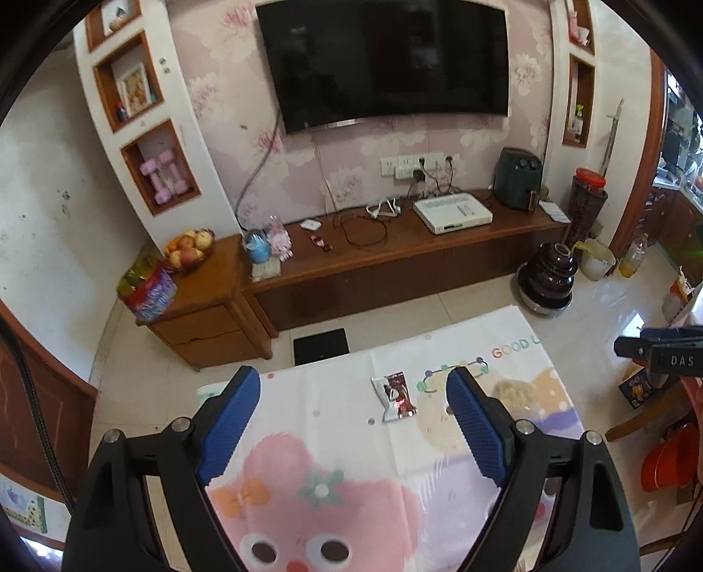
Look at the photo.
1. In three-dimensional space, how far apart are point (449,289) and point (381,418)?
1.10 metres.
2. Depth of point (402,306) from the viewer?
1.34 metres.
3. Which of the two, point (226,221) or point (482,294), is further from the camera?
Point (482,294).
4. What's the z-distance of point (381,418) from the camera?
0.39 metres.
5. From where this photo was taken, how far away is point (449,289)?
1.35 metres.
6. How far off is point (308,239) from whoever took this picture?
1.21 metres.
